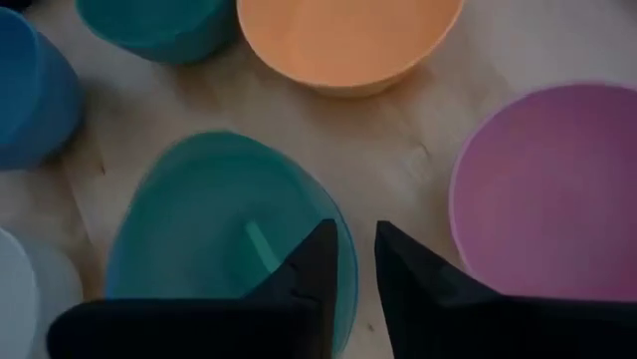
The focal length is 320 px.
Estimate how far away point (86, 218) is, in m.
0.308
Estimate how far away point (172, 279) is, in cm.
24.1
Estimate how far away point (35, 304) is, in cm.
21.9
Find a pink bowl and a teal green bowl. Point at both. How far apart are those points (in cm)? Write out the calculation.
Pink bowl: pixel (552, 189), depth ~ 22.9 cm
Teal green bowl: pixel (160, 25), depth ~ 31.6 cm
Difference in the image plane ~ 36.3 cm
Depth difference = 31.6 - 22.9 = 8.7 cm
Total distance = sqrt(difference in the image plane**2 + depth difference**2) = sqrt(36.3**2 + 8.7**2) = 37.3 cm
